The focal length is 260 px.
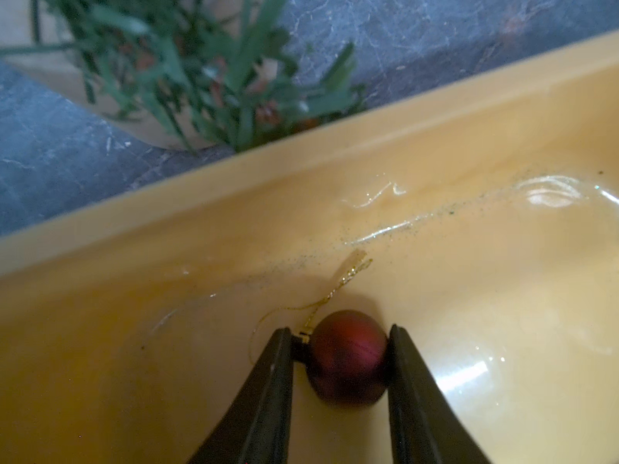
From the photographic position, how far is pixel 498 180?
0.308 feet

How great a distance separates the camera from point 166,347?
0.096 metres

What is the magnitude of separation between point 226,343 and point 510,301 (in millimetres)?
105

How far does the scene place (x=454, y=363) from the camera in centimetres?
9.1

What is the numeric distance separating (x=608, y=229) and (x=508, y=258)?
43 millimetres

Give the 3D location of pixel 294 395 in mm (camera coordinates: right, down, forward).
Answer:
(-4, 40, 69)

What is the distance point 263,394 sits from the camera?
6.3cm

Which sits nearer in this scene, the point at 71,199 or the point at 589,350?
the point at 589,350

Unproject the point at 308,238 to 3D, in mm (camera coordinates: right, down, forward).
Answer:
(0, 2, 95)

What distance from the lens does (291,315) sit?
9.5cm

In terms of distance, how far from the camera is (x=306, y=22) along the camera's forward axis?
0.115m

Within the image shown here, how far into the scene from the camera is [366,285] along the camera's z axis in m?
0.095

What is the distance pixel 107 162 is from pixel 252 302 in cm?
8.1

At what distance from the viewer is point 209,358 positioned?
95 millimetres

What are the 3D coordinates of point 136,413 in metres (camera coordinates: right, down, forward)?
(-0.057, 0.057, 0.093)

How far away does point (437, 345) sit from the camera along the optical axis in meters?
0.092

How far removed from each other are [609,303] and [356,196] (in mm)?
106

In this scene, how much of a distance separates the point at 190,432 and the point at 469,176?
5.03 inches

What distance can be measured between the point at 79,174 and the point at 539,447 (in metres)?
0.200
